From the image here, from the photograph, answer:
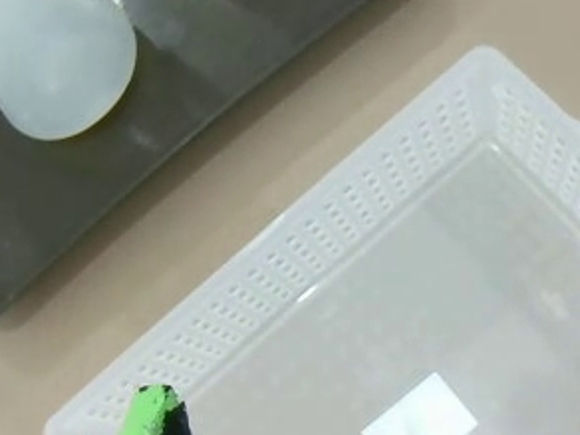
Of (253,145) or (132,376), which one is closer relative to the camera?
(132,376)

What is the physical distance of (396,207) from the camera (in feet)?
1.275

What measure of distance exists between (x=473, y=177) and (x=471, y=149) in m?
0.017

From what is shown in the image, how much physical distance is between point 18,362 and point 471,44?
0.345 metres

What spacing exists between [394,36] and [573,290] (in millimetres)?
186

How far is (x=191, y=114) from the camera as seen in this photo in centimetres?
44.4

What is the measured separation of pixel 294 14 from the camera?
0.446 meters

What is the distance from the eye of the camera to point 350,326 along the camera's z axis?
1.254 ft

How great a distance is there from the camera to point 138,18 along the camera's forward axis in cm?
48.1

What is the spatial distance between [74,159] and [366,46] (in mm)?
202

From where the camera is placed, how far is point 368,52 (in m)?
0.428

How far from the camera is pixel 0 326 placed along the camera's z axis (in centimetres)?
44.8

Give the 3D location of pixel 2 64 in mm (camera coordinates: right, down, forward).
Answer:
(-170, -89, 395)

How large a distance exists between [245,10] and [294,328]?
8.22 inches

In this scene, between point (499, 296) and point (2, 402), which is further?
point (2, 402)

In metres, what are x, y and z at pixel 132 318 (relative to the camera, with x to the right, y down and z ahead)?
(-0.095, 0.060, 0.422)

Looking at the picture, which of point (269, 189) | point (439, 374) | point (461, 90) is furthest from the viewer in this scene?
point (269, 189)

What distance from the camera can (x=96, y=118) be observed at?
455mm

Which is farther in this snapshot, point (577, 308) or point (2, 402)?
point (2, 402)

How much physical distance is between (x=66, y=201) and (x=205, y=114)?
4.24 inches

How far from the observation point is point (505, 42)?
40.5 centimetres

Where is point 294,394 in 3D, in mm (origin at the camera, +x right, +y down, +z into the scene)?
(2, 95, 380)

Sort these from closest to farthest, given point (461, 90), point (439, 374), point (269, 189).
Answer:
point (461, 90) → point (439, 374) → point (269, 189)
